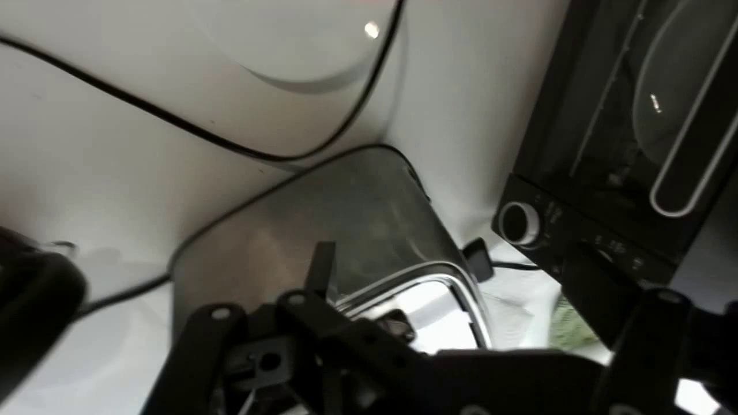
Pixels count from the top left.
Q: Guess how far the toaster @ (322, 224) is from the lens. Report lengths in metres. It may not be in the frame, in which case answer "can't see it".
A: 0.329m.
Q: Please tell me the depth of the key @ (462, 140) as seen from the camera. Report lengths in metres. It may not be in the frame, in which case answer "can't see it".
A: can't see it
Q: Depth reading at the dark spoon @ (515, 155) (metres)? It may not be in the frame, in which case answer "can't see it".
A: can't see it
